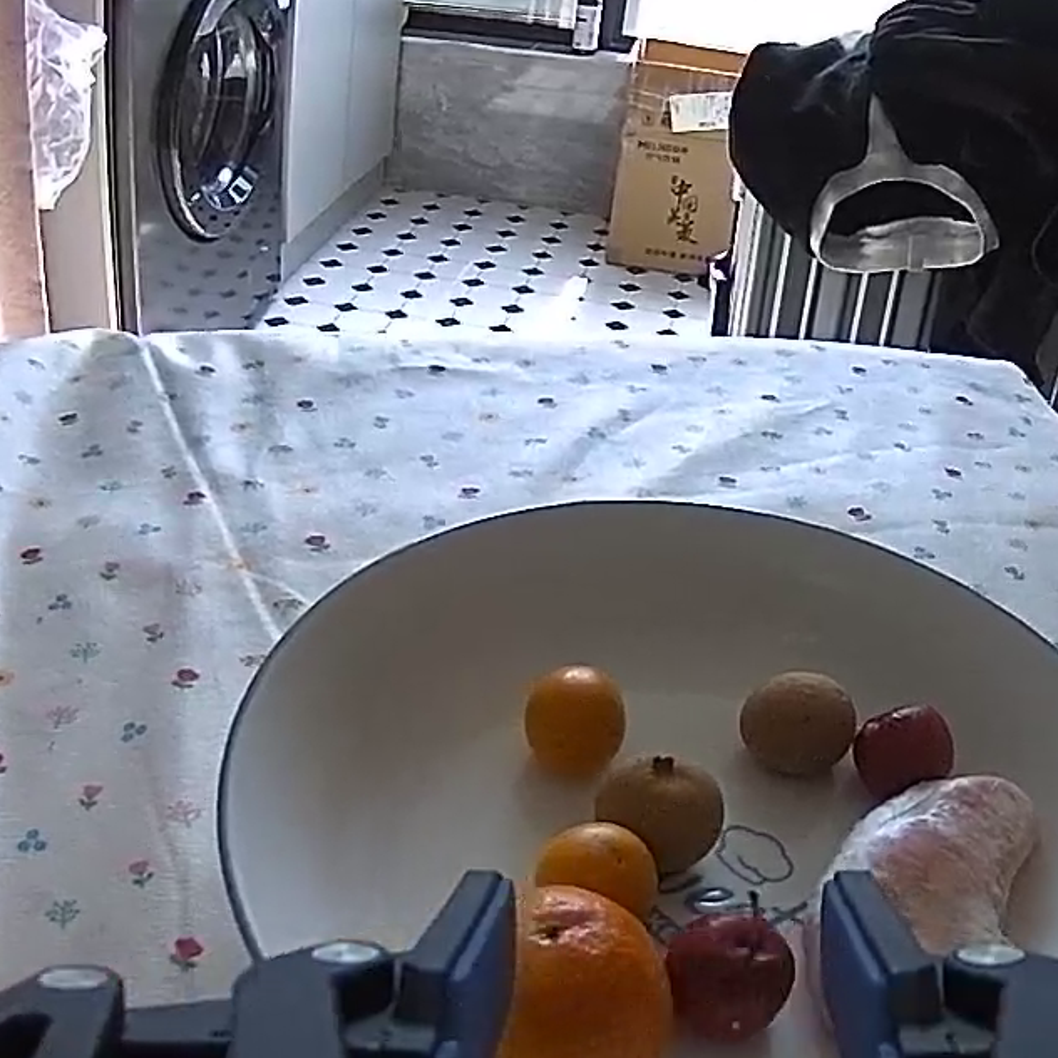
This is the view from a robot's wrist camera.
Toward the white plate at (374, 775): must the tangerine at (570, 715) shift left or right in the frame? Answer: left
Moving the white plate at (374, 775) horizontally to reach the orange at (588, 1003): right or left? Answer: right
The tangerine is where the dark red apple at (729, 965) has to end up. Which way does it move, left or right? Answer: left
